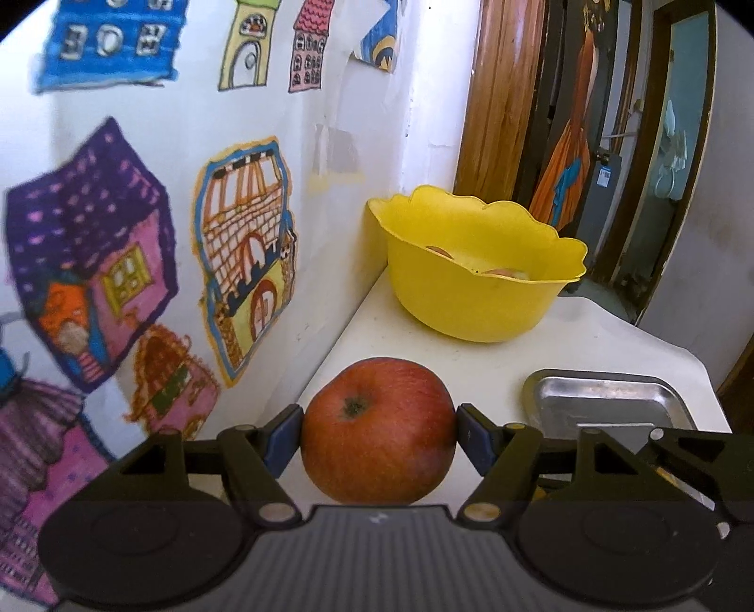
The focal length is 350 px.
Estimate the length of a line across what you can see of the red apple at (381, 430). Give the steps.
True size ~ 5.7 cm
Edges: (302, 429), (456, 431)
Apparent size = sqrt((456 - 302)**2 + (431 - 429)**2) = 154 px
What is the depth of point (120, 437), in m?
0.09
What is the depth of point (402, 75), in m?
0.30
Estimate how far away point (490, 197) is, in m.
0.41
